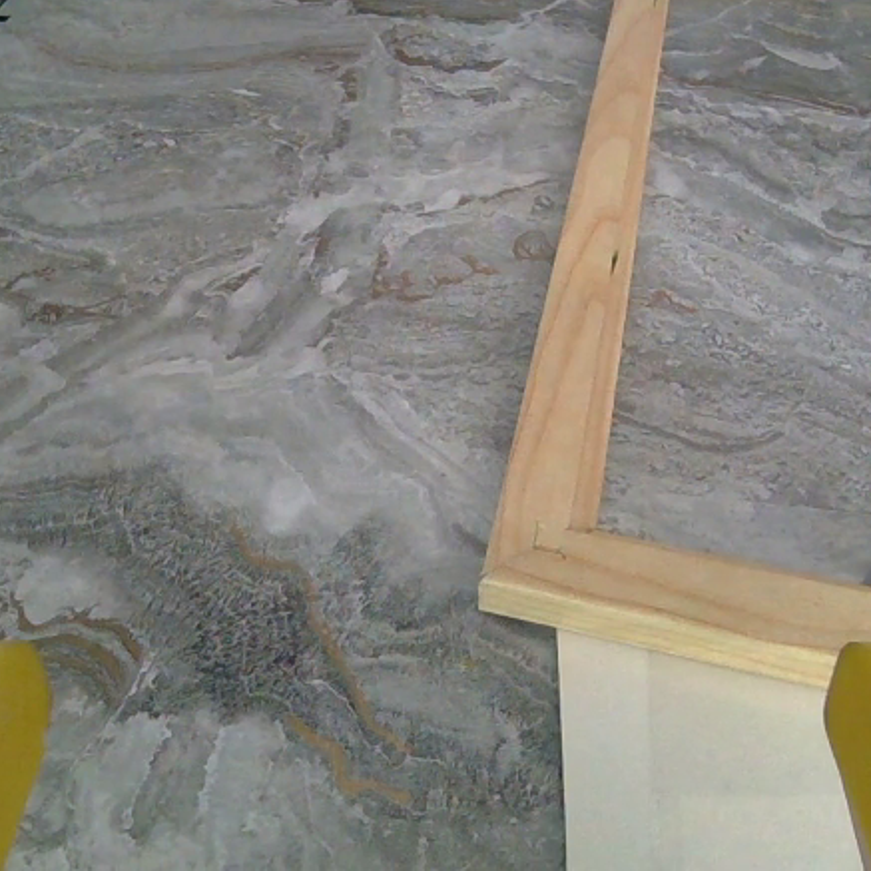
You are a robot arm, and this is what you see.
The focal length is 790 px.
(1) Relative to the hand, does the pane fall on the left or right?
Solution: right
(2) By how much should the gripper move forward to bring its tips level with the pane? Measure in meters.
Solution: approximately 0.107 metres
